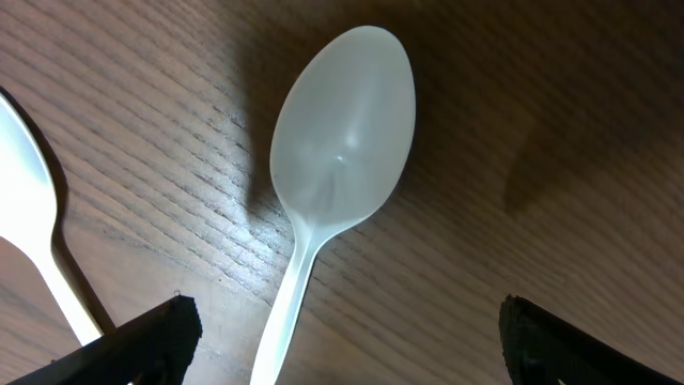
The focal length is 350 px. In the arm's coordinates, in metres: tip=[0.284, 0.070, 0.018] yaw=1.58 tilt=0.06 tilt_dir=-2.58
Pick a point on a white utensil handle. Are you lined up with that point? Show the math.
White utensil handle: at (281, 322)
Going straight down, the gripper lands at: (345, 250)
Error right in the image ≈ -0.025 m
Error up in the image ≈ -0.035 m
Image right, in the arm's axes = (cos(yaw), sin(yaw)) = (cos(1.58), sin(1.58)) = (-0.009, 1.000)
Image up, in the arm's axes = (-sin(yaw), cos(yaw)) = (-1.000, -0.009)
Move = error right × image right + error up × image up = -0.025 × (-0.009, 1.000) + (-0.035) × (-1.000, -0.009) = (0.035, -0.025) m
Goal = tip + move = (0.284, 0.070) + (0.035, -0.025) = (0.319, 0.045) m
Length of the move = √(0.035² + (-0.025)²) = 0.043 m
Lined up (within 0.02 m)? 0.043 ≥ 0.02, so no
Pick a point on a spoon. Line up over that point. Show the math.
Spoon: at (343, 135)
Going straight down, the gripper lands at: (345, 250)
Error right in the image ≈ 0.000 m
Error up in the image ≈ 0.044 m
Image right, in the arm's axes = (cos(yaw), sin(yaw)) = (cos(1.58), sin(1.58)) = (-0.009, 1.000)
Image up, in the arm's axes = (-sin(yaw), cos(yaw)) = (-1.000, -0.009)
Move = error right × image right + error up × image up = 0.000 × (-0.009, 1.000) + 0.044 × (-1.000, -0.009) = (-0.044, 0.000) m
Goal = tip + move = (0.284, 0.070) + (-0.044, 0.000) = (0.240, 0.070) m
Length of the move = √((-0.044)² + 0.000²) = 0.044 m
Lined up before moving (within 0.02 m)? 0.044 ≥ 0.02, so no
